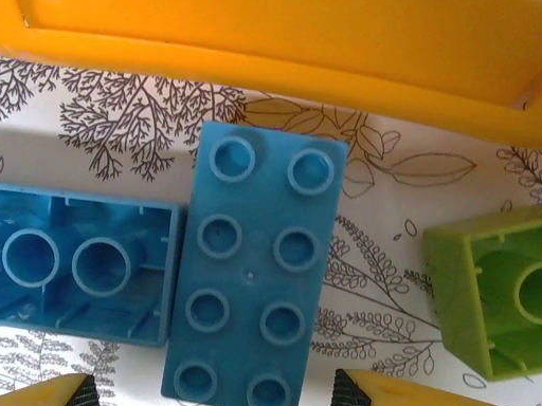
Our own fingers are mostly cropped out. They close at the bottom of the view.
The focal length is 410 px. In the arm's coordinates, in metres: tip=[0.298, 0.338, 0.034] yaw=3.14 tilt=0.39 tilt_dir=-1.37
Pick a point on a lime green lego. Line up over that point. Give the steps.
Lime green lego: pixel (493, 292)
Going straight down, the gripper lands at: (215, 390)
Offset right in the picture ~ 0.061 m
Offset up in the picture ~ 0.022 m
Picture right, in the arm's axes = (cos(yaw), sin(yaw)) = (cos(3.14), sin(3.14)) = (-1.000, 0.002)
Picture up, in the arm's axes = (-sin(yaw), cos(yaw)) = (-0.002, -1.000)
Move = offset right * picture right + offset up * picture up = 0.061 * (-1.000, 0.002) + 0.022 * (-0.002, -1.000) = (-0.061, -0.022) m
Goal = tip + move = (0.298, 0.338) + (-0.061, -0.022) = (0.237, 0.316) m
Distance to move = sqrt((-0.061)**2 + (-0.022)**2) = 0.065 m
Already lined up (within 0.02 m)? 0.065 >= 0.02, so no
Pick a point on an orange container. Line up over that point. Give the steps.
Orange container: pixel (239, 22)
Going straight down, the gripper lands at: (215, 390)
Offset right in the picture ~ 0.007 m
Offset up in the picture ~ 0.072 m
Picture right, in the arm's axes = (cos(yaw), sin(yaw)) = (cos(3.14), sin(3.14)) = (-1.000, 0.002)
Picture up, in the arm's axes = (-sin(yaw), cos(yaw)) = (-0.002, -1.000)
Move = offset right * picture right + offset up * picture up = 0.007 * (-1.000, 0.002) + 0.072 * (-0.002, -1.000) = (-0.007, -0.072) m
Goal = tip + move = (0.298, 0.338) + (-0.007, -0.072) = (0.291, 0.266) m
Distance to move = sqrt((-0.007)**2 + (-0.072)**2) = 0.072 m
Already lined up (within 0.02 m)? 0.072 >= 0.02, so no
